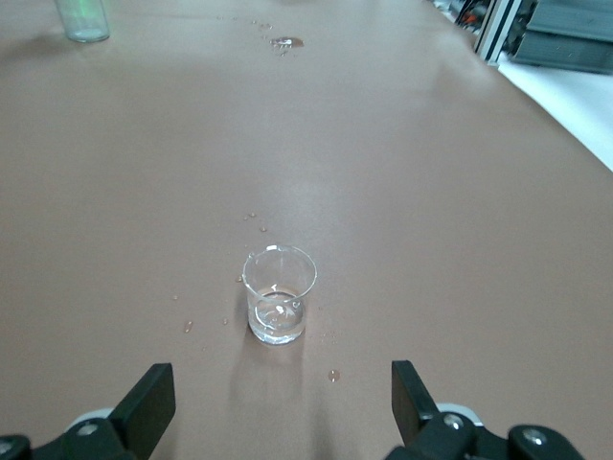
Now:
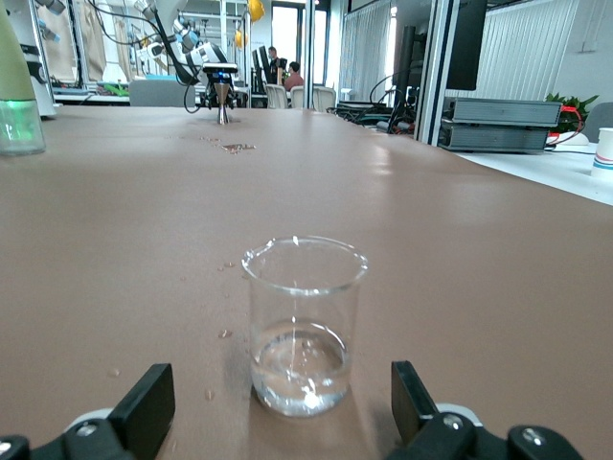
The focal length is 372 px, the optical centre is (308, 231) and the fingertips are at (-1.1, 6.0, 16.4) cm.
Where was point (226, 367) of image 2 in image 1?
[237, 304]
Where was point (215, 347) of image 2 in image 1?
[232, 288]
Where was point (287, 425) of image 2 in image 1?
[264, 348]
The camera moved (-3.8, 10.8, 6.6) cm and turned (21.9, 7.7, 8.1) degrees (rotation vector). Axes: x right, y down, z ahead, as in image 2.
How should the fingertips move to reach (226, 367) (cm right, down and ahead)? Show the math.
Match in image 1: (237, 304)
Lens distortion: small
With the camera's turn undone = (237, 304) rotated by (-21.9, -7.7, -8.1) degrees = (190, 495)
Parallax in y = 495 - 367 = 128 px
Pixels from centre = 495 - 231 = 264 px
Depth = (focal length * move down - pixels from centre * move ahead) / parallax = (372 * 10.8 - 264 * 6.6) / 128 = (4017.6 - 1742.4) / 128 = 2275.2 / 128 = 17.8 cm
Right of the camera = (x - centre x) * depth / focal length = (226 - 308) * 17.8 / 372 = -3.9 cm
Down from the camera = (y - centre y) * depth / focal length = (367 - 231) * 17.8 / 372 = 6.5 cm
Offset = (right, down, depth) - fingertips = (-3.9, 6.5, 17.8) - (-1.1, 6.0, 16.4) = (-2.8, 0.5, 1.4) cm
Between the fingers? maybe
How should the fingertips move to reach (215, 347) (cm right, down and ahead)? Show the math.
Match in image 1: (232, 288)
Lens distortion: small
With the camera's turn undone = (232, 288) rotated by (-21.9, -7.7, -8.1) degrees = (183, 474)
Parallax in y = 474 - 347 = 127 px
Pixels from centre = 474 - 231 = 243 px
Depth = (focal length * move down - pixels from centre * move ahead) / parallax = (372 * 10.8 - 243 * 6.6) / 127 = (4017.6 - 1603.8) / 127 = 2413.8 / 127 = 19.0 cm
Right of the camera = (x - centre x) * depth / focal length = (215 - 308) * 19.0 / 372 = -4.8 cm
Down from the camera = (y - centre y) * depth / focal length = (347 - 231) * 19.0 / 372 = 5.9 cm
Offset = (right, down, depth) - fingertips = (-4.8, 5.9, 19.0) - (-1.1, 6.0, 16.4) = (-3.7, -0.1, 2.6) cm
Between the fingers? no
